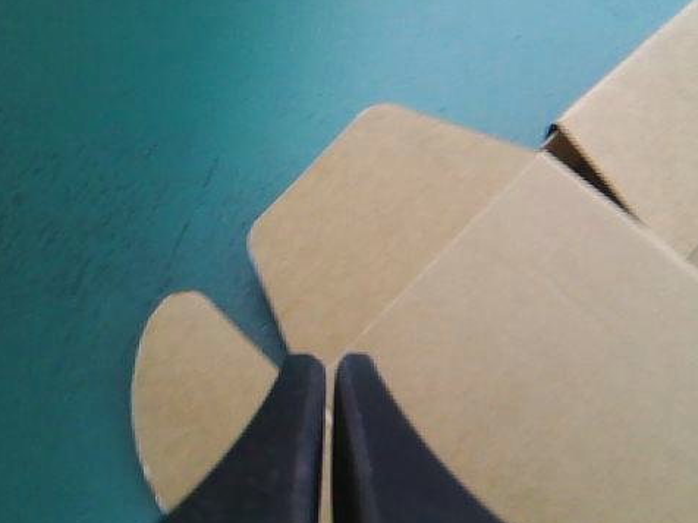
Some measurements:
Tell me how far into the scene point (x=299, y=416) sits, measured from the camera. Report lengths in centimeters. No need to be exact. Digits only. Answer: 10
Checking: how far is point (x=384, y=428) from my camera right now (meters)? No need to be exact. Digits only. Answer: 0.09
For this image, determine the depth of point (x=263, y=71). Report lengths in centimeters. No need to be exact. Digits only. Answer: 53
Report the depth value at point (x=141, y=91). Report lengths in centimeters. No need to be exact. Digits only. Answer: 52
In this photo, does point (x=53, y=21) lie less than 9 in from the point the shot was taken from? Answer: No
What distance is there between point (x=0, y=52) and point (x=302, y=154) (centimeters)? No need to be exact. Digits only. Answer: 25
